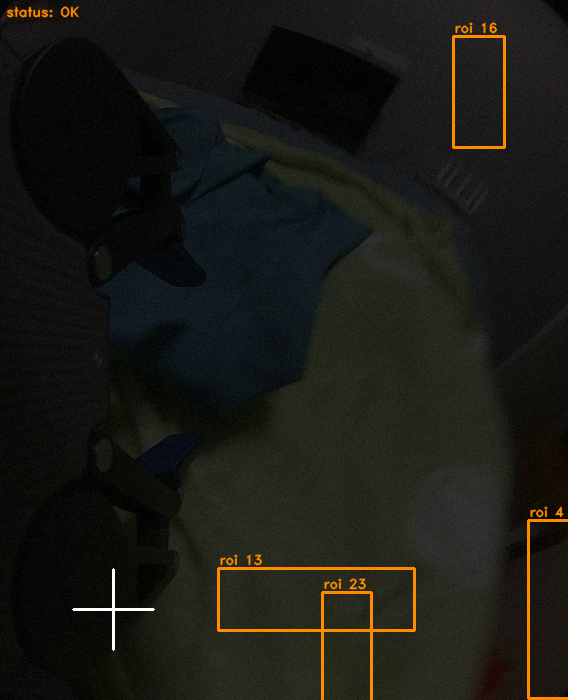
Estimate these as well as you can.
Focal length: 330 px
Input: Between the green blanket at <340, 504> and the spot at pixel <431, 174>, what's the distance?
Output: Somewhere around 190.9 centimetres.
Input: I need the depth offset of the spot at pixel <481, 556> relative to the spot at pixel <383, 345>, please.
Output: -11.3 centimetres.
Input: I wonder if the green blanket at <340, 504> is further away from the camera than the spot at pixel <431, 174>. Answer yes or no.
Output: No
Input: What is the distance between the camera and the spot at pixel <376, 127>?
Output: The camera is 146.0 centimetres from the spot at pixel <376, 127>.
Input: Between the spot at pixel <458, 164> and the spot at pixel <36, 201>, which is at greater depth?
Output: Probably the spot at pixel <458, 164>.
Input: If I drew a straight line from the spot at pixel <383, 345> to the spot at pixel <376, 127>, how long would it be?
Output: Best guess: 180.5 centimetres.
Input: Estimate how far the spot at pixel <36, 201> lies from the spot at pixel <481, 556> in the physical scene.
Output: 34.2 centimetres or so.
